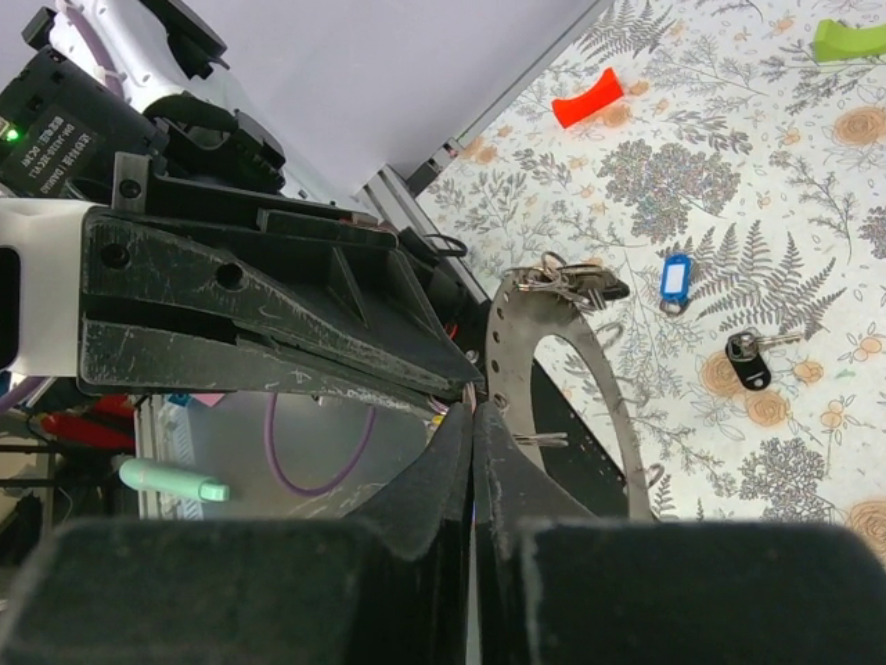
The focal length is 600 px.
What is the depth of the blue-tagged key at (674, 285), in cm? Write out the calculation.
Real span ≈ 5.6 cm
Edges: (671, 314), (678, 253)
Apparent span = sqrt((678 - 671)^2 + (314 - 253)^2) = 61 px
Distance = focal length * real span / apparent span = 600 * 5.6 / 61 = 55.1 cm
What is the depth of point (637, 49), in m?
0.676
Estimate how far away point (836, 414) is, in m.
0.413
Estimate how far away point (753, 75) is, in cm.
57.2
